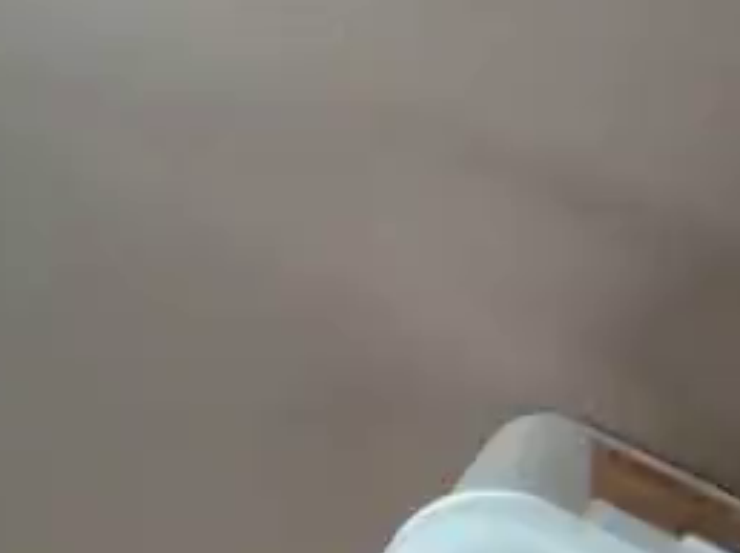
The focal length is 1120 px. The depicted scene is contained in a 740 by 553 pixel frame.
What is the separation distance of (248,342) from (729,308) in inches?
4.91

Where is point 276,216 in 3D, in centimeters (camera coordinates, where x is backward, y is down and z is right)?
(-29.5, -1.5, -2.3)

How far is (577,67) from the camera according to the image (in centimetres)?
27.6

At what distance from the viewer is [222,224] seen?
29.8 centimetres

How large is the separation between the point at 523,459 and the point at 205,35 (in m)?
0.139

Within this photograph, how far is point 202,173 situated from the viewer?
0.298 meters

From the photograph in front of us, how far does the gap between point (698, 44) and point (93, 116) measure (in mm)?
152

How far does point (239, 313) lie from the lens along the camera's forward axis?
299 mm

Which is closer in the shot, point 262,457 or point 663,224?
point 663,224

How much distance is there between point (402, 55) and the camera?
0.935ft

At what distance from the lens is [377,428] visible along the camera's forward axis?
0.294m

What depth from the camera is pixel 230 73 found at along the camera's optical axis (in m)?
0.295

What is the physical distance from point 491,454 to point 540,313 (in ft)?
0.139

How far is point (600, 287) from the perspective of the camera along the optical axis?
0.279 metres

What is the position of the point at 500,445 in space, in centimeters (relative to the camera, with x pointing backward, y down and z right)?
(-26.7, 4.1, 3.2)

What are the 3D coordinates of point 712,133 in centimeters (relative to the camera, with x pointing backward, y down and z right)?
(-27.0, -3.5, 8.4)

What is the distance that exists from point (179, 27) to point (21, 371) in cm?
9.9

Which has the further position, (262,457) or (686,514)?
(262,457)

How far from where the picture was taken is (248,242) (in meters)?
0.297

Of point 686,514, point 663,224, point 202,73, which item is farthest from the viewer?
point 202,73

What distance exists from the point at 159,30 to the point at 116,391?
9.3cm

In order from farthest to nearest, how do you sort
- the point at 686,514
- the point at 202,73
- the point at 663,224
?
1. the point at 202,73
2. the point at 663,224
3. the point at 686,514
